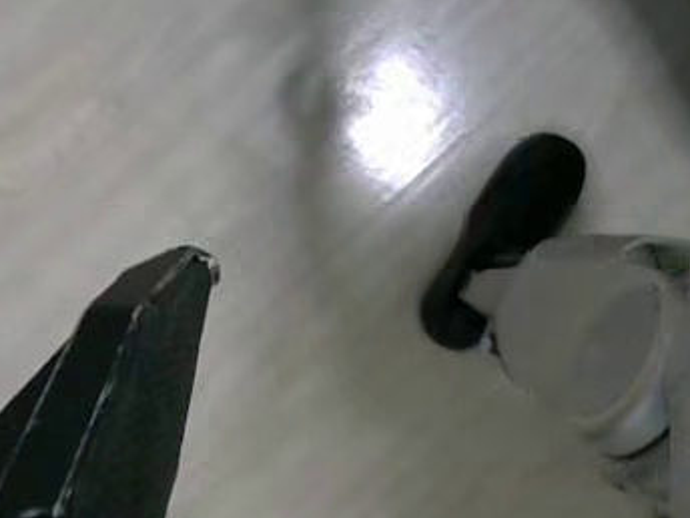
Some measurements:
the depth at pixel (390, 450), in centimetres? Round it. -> It's 69 centimetres away.
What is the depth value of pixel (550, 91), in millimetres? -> Depth: 625 millimetres.
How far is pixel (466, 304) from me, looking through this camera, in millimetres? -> Estimated at 633 millimetres.
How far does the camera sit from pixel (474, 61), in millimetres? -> Looks like 624 millimetres.
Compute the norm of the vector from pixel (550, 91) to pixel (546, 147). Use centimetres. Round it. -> Roughly 4 centimetres in a straight line.
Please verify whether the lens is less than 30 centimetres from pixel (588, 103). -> No
